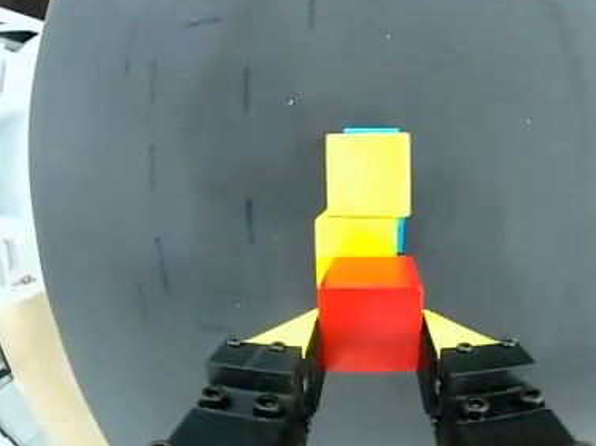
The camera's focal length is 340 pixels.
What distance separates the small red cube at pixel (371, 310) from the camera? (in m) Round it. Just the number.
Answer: 0.10
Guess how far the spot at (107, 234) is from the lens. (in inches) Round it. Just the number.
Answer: 11
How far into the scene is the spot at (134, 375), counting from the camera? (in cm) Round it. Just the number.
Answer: 30
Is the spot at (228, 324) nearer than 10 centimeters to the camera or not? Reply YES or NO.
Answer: NO
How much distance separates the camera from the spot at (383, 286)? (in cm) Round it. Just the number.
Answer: 10
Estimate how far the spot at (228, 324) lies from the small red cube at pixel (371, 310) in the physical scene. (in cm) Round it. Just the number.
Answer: 18
